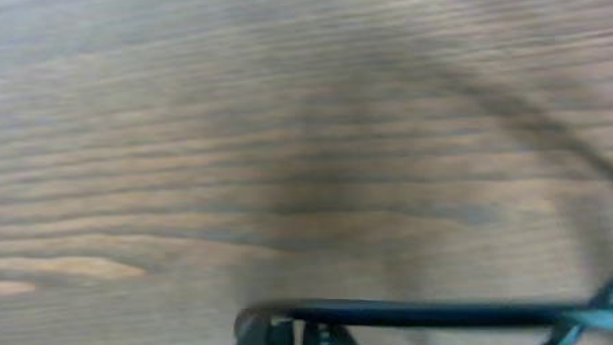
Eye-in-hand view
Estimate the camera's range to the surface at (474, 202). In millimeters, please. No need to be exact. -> 217 mm.
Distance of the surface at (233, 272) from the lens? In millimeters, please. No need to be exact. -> 219 mm.
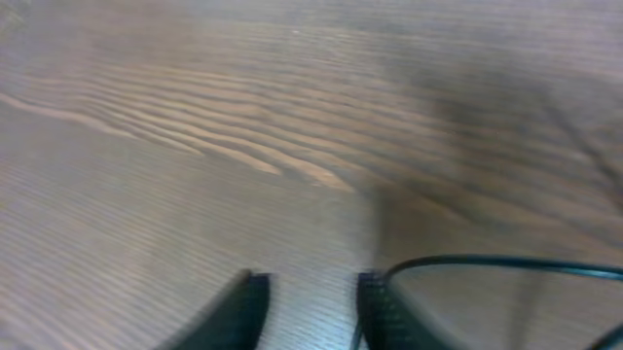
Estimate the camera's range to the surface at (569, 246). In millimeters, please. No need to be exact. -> 185 mm.
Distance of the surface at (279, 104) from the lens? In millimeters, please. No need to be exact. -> 269 mm.
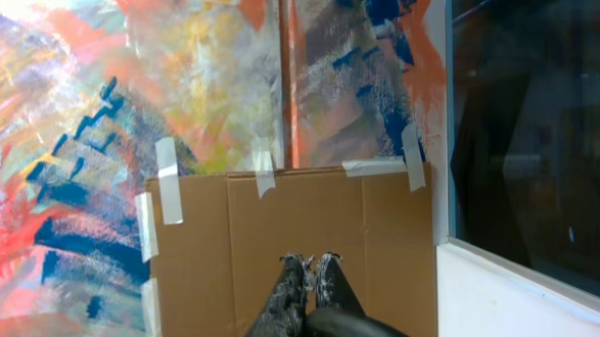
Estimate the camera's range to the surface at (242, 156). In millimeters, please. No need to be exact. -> 921 mm.
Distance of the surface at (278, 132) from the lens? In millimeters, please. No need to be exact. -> 933 mm.
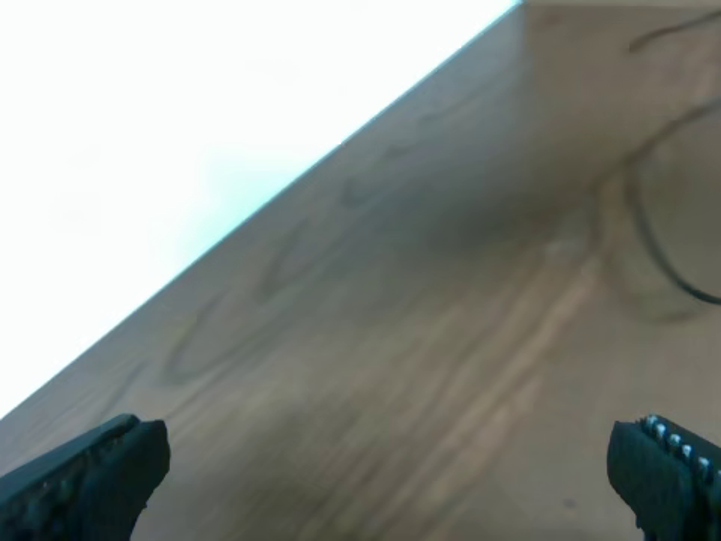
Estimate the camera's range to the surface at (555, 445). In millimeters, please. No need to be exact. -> 286 mm.
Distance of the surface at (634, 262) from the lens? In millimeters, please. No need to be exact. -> 370 mm.
